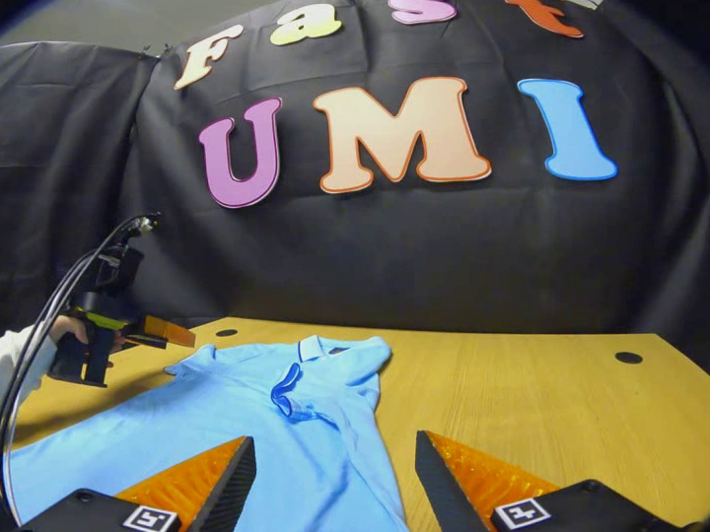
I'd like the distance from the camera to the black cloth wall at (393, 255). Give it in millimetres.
About 656 mm.
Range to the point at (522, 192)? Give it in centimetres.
Estimated at 54.3 cm.
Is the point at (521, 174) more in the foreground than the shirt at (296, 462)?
No.
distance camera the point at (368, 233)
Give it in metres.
Somewhere near 0.668 m.
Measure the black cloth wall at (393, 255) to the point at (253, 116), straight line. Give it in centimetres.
roughly 53.5 cm
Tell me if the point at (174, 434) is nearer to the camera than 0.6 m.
Yes.
